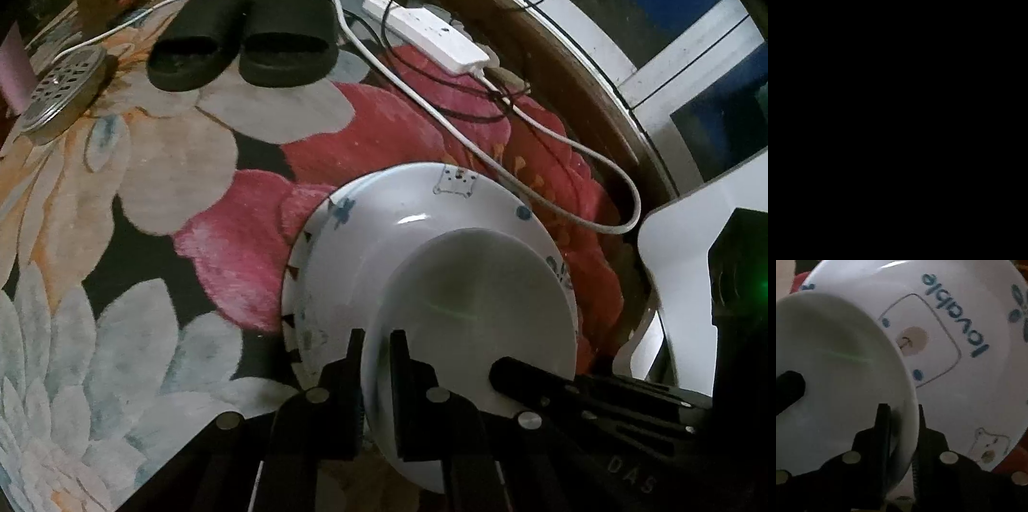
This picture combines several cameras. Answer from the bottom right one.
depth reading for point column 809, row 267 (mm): 229
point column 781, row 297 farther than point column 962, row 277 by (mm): 101
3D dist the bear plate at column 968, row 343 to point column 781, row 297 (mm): 230
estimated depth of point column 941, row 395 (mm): 155
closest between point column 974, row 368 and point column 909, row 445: point column 909, row 445
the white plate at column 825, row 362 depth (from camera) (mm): 136
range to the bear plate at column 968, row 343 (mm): 147
